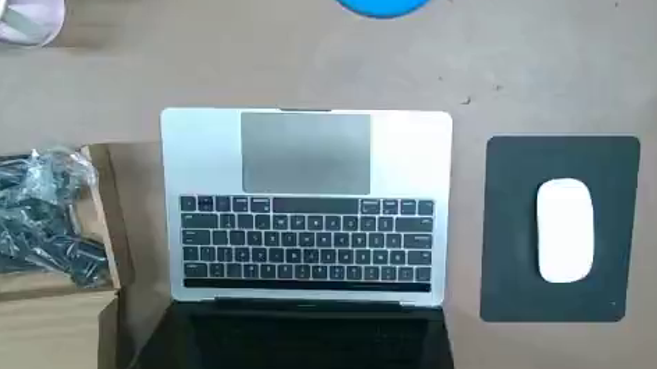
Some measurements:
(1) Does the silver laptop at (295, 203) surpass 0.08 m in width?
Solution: yes
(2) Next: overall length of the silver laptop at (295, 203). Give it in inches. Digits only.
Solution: 12.0
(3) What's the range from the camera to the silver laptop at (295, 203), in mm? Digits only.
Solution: 581
